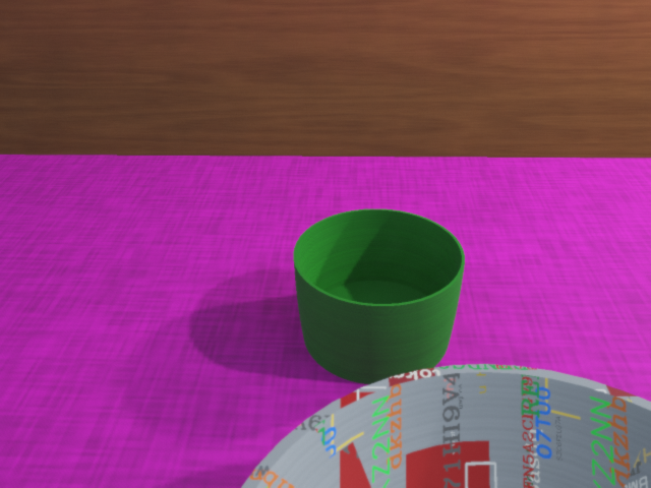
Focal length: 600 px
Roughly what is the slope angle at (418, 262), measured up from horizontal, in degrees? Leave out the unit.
87
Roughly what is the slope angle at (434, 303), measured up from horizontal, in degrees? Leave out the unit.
90
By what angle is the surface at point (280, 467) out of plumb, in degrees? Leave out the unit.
36
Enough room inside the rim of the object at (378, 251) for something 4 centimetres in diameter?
yes
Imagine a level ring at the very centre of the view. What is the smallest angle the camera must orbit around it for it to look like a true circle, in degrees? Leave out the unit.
56
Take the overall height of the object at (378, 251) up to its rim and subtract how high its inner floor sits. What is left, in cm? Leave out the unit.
4
